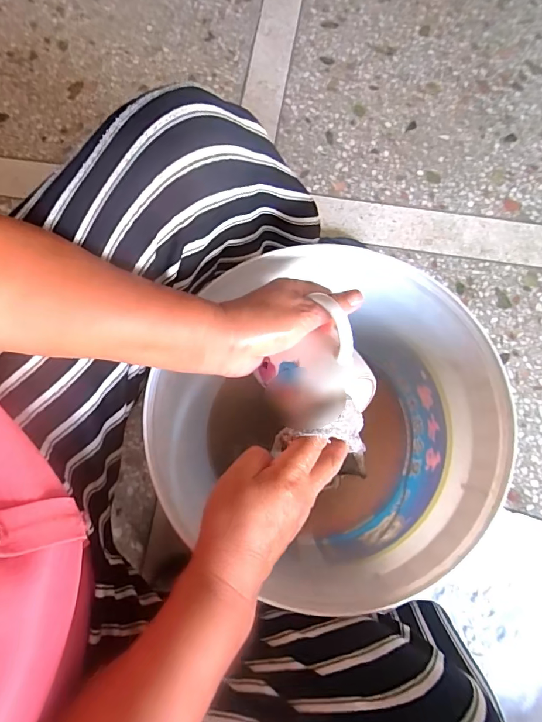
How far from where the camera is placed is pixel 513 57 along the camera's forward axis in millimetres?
862

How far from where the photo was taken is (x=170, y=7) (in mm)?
914

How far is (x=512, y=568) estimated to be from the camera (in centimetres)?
65.2

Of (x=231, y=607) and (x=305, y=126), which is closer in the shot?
(x=231, y=607)

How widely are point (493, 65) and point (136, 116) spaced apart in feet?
2.861

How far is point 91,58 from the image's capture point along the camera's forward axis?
2.910ft

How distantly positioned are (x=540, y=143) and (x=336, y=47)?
43.7 centimetres

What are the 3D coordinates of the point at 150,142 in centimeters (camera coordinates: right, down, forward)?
(-8.0, -14.5, 29.2)

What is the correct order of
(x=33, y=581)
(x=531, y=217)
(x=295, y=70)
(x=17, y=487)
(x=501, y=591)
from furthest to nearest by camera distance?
(x=295, y=70), (x=531, y=217), (x=501, y=591), (x=17, y=487), (x=33, y=581)

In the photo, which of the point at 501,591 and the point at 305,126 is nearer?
the point at 501,591

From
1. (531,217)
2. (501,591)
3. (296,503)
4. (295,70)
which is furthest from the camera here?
(295,70)

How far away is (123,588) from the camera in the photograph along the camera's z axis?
33.5 centimetres

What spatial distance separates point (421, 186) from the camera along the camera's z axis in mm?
796

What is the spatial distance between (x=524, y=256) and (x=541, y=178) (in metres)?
0.165

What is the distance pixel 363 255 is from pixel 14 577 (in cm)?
33.0

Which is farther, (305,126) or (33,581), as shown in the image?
(305,126)

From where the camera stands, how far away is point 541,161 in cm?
81.0

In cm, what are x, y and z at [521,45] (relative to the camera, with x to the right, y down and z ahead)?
(49.6, -62.6, 86.9)

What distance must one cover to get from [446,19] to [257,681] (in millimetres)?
1148

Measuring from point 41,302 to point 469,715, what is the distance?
14.29 inches

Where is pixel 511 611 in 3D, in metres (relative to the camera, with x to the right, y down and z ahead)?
(0.350, 0.363, 0.637)

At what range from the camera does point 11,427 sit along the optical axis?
259 mm

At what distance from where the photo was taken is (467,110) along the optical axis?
831 millimetres
